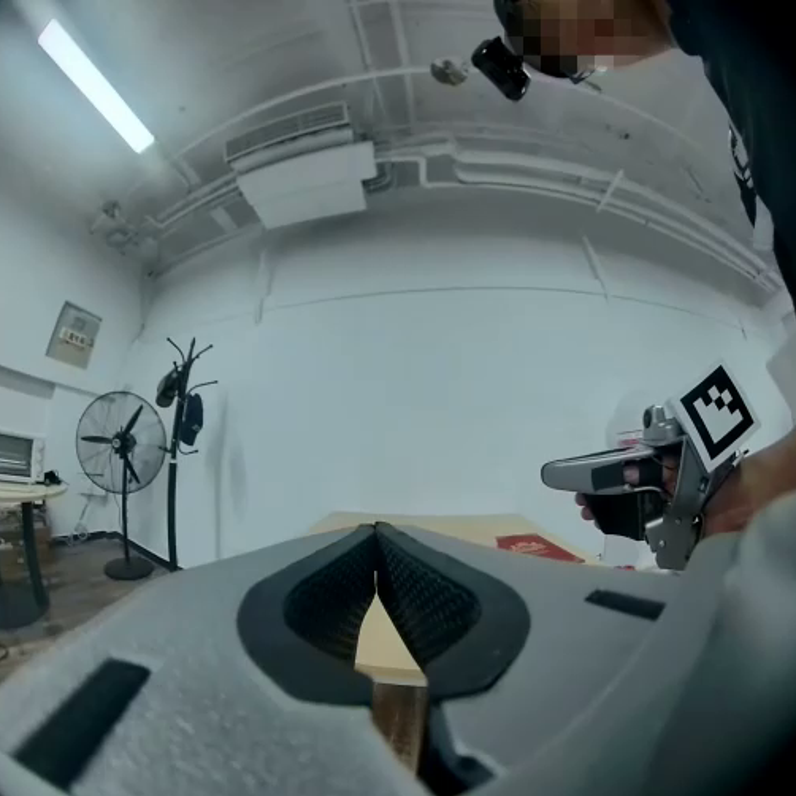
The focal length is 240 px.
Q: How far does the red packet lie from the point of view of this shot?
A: I'd estimate 57 centimeters.
